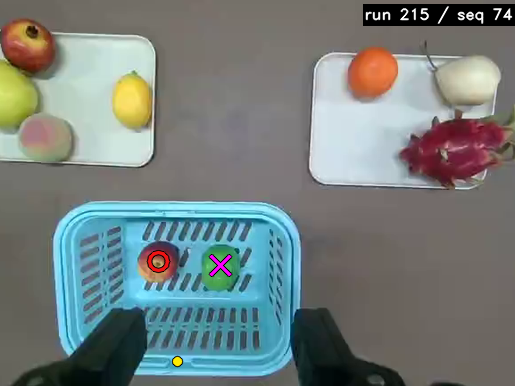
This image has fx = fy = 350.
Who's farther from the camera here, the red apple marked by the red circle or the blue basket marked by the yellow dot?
the red apple

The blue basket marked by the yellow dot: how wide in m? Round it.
~0.32 metres

